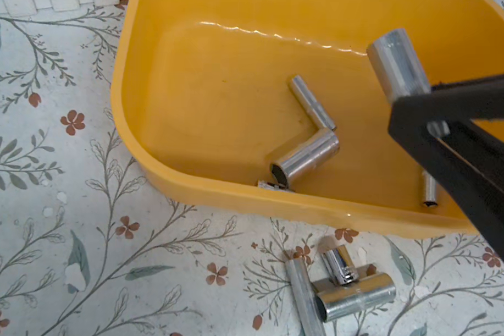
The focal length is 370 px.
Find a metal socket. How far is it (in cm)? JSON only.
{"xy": [320, 146], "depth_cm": 25.2}
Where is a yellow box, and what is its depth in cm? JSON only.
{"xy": [247, 10], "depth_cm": 27.3}
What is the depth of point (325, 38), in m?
0.285
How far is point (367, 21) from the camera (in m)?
0.271
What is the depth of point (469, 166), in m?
0.142
